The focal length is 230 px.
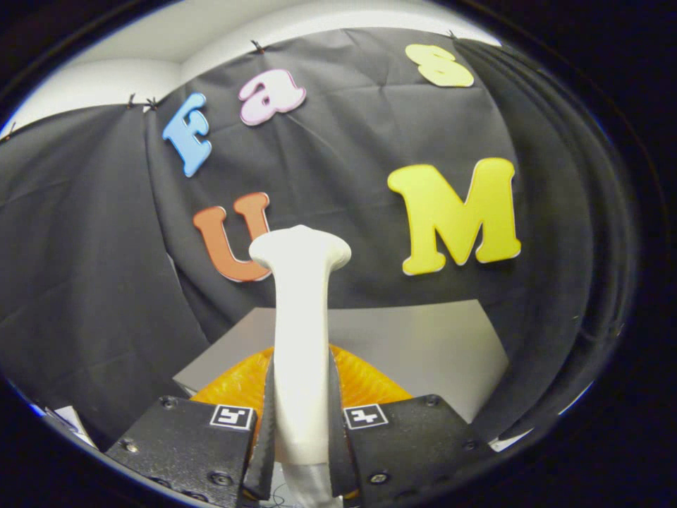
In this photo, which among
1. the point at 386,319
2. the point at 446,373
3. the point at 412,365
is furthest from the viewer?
the point at 386,319

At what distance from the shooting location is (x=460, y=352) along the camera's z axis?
27.3 centimetres

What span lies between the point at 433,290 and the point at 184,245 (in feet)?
2.592

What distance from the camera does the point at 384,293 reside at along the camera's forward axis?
2.005 feet

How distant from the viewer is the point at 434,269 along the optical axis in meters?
0.570

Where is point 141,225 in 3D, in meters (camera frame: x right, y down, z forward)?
(-0.655, -0.117, 0.543)

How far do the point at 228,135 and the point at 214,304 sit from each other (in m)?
0.631

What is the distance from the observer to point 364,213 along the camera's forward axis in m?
0.551

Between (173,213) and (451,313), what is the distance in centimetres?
84.7

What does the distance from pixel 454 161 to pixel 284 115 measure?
45.7 centimetres

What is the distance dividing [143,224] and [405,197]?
82.3 centimetres

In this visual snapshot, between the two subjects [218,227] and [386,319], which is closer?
[386,319]

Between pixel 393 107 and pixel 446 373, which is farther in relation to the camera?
pixel 393 107

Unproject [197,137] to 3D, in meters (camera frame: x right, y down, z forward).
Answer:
(-0.426, -0.432, 0.524)

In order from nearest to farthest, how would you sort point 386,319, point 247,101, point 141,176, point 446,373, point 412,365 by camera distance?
point 446,373, point 412,365, point 386,319, point 247,101, point 141,176

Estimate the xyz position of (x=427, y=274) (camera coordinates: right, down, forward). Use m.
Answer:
(0.241, 0.062, 0.579)

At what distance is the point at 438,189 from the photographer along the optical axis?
501 mm

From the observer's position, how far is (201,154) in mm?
538

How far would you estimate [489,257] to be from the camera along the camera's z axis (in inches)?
20.45

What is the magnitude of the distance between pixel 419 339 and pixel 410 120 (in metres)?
0.557

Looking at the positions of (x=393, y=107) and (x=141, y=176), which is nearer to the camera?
(x=393, y=107)

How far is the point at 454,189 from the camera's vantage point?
1.613 ft

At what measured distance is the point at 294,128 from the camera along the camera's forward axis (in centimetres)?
49.3
